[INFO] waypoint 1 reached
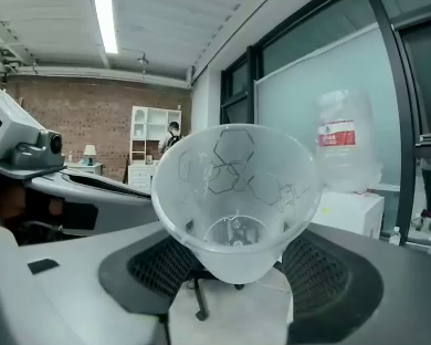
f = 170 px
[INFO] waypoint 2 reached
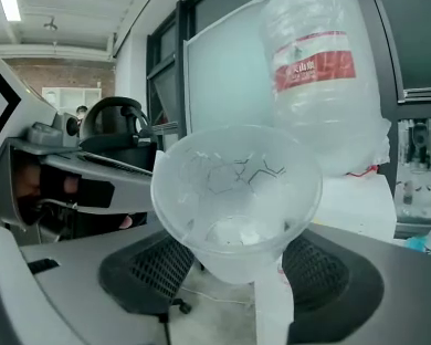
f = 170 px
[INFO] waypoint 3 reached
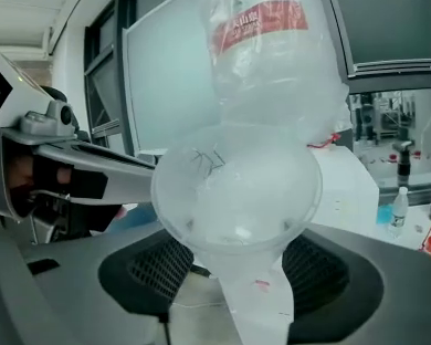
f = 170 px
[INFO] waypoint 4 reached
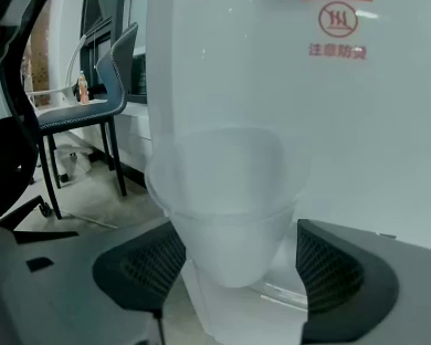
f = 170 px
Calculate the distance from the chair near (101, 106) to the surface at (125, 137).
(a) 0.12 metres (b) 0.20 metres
b

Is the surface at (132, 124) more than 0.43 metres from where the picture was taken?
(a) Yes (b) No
a

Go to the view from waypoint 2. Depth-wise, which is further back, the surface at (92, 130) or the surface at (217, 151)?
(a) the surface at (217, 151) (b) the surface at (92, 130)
b

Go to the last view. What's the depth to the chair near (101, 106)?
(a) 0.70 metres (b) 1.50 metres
a

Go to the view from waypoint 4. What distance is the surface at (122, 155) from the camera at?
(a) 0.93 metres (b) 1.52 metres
a

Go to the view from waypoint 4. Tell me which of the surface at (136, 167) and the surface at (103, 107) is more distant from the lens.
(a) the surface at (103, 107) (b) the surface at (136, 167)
b

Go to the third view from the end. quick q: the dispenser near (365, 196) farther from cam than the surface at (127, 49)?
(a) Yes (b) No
b

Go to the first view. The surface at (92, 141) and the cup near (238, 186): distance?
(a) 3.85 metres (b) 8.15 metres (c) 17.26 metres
a

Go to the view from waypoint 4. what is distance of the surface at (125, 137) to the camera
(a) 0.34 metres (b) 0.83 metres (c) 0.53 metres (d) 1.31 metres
b

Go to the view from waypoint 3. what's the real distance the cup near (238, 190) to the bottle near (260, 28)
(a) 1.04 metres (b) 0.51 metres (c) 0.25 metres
c

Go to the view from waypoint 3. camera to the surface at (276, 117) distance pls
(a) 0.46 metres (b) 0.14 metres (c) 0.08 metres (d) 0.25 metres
d

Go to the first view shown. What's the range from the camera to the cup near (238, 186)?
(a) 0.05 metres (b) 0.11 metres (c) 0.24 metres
b

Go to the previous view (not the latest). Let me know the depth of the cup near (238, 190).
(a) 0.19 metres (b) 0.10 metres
b

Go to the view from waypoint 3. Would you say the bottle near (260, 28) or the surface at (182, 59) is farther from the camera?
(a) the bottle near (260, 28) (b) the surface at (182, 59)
b

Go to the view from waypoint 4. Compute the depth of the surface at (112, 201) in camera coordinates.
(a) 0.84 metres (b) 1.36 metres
a

